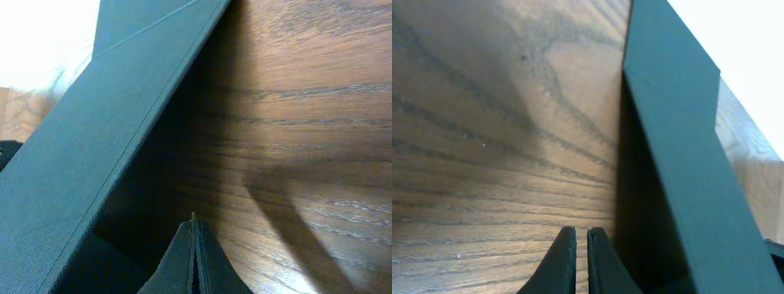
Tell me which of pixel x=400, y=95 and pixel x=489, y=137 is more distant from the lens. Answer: Pixel x=489, y=137
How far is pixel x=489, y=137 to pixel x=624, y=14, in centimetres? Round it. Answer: 14 cm
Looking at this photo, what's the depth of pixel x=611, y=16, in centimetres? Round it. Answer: 18 cm
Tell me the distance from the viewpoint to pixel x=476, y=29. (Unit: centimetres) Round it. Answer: 11 cm
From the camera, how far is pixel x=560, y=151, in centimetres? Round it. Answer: 15 cm
